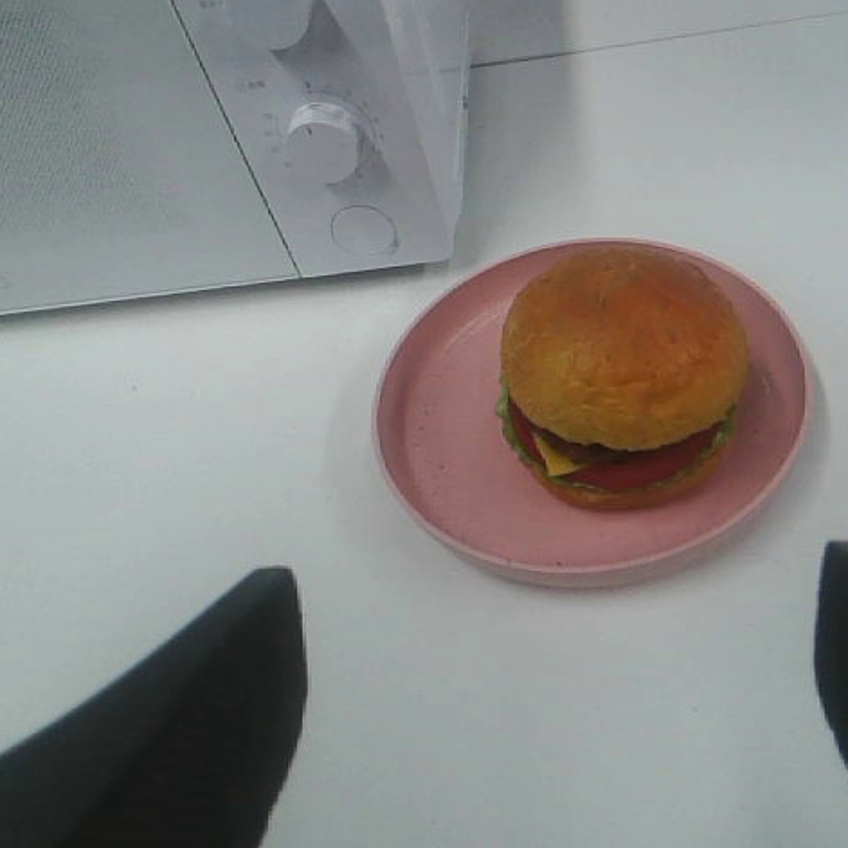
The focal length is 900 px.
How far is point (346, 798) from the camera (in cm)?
35.1
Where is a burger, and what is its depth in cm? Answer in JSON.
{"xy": [623, 342], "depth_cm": 34.1}
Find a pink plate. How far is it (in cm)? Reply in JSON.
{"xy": [452, 469], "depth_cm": 43.0}
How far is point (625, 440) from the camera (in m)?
0.349
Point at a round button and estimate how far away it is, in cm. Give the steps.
Pixel: (364, 231)
Edges: (332, 230), (395, 230)
Apparent size = 395 − 332 = 63 px
True size ≈ 3.4 cm
Distance = focal length × true size / apparent size = 900 × 3.4 / 63 = 48.6 cm
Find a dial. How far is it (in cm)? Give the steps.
Pixel: (267, 24)
Edges: (229, 17), (310, 17)
Apparent size = 310 − 229 = 81 px
True size ≈ 3.4 cm
Distance = focal length × true size / apparent size = 900 × 3.4 / 81 = 37.8 cm
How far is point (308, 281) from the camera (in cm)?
54.4
